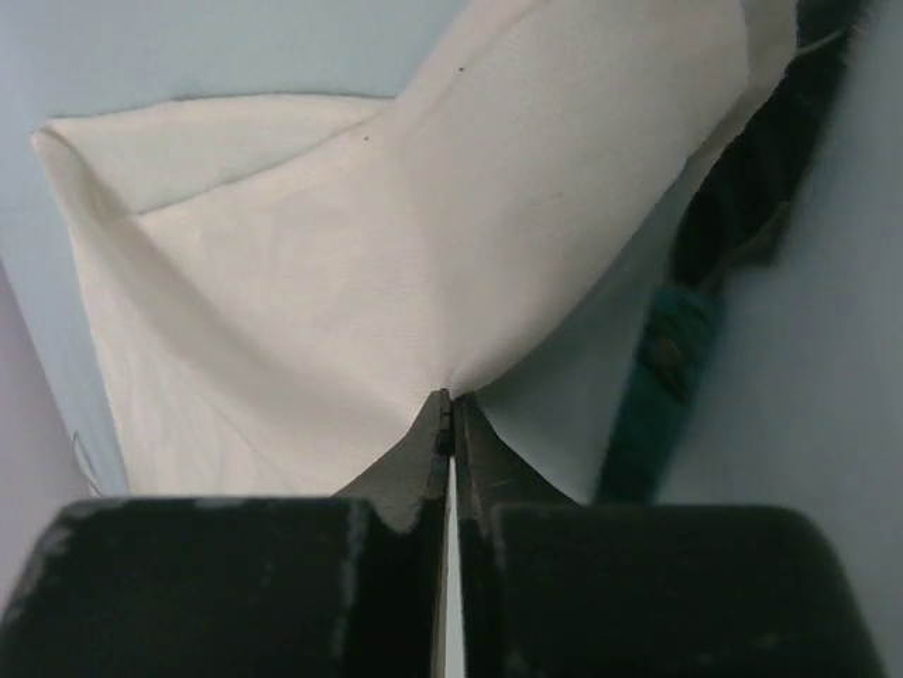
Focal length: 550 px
What advance is still needed to bring the fingertips level with the cloth at (x=284, y=297)? 6.5 cm
how far sideways is the cloth at (x=284, y=297) from the tool tip left 6.5 cm
